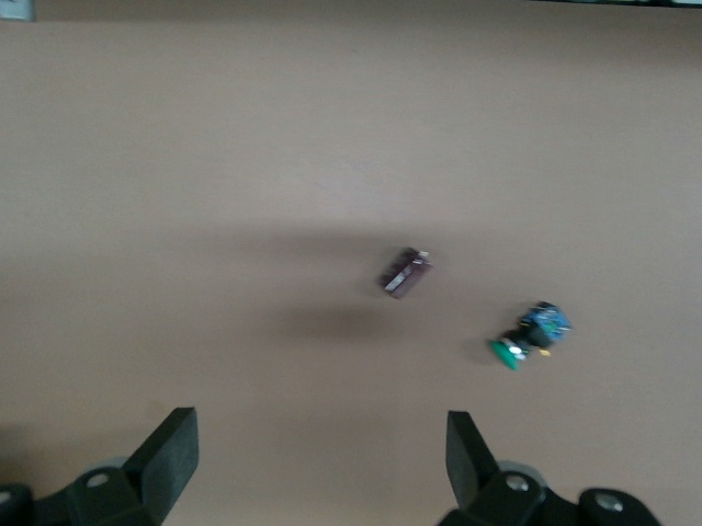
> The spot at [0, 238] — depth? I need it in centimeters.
45.8
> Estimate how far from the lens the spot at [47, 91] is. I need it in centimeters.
43.6
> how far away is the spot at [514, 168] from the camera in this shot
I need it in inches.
17.6
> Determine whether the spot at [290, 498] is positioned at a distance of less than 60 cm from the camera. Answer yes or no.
yes
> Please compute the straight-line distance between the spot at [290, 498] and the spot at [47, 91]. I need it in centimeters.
52.1
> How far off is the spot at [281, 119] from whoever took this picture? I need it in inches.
17.3
